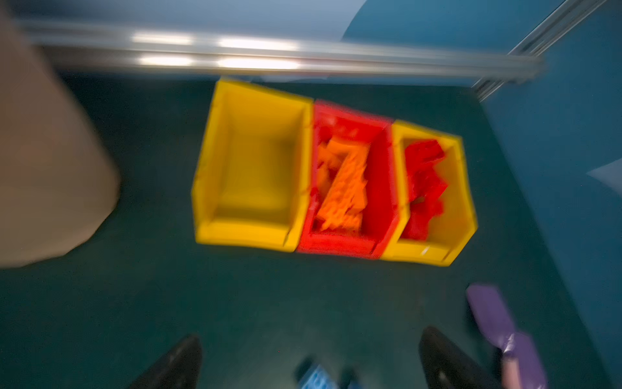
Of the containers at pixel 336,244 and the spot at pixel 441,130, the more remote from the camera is the spot at pixel 441,130.
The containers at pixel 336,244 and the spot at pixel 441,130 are thirty-five centimetres apart.
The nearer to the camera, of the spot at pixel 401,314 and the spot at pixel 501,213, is the spot at pixel 401,314.
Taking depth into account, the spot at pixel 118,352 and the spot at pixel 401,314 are thirty-six centimetres apart.
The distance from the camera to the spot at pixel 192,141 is thirty-one centimetres.
